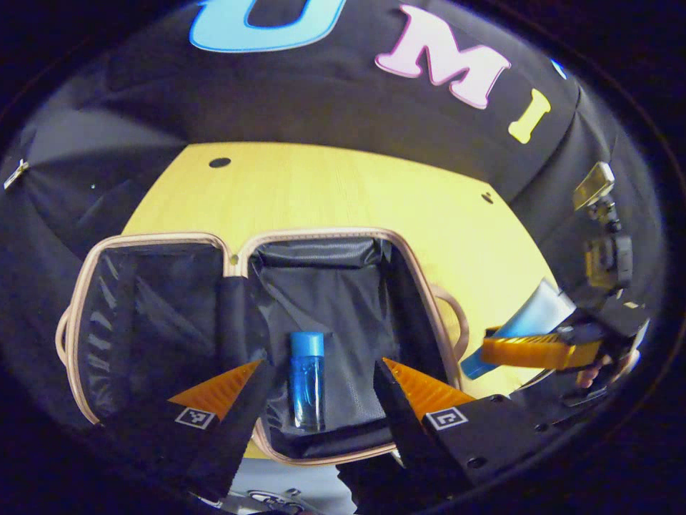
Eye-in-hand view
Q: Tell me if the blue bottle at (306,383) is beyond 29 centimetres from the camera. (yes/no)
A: No.
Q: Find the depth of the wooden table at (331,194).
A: 42.9 centimetres.
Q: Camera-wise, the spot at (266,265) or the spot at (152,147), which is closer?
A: The spot at (266,265).
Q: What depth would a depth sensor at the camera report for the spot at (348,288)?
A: 30.0 centimetres.
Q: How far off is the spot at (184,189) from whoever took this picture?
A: 35.4 centimetres.
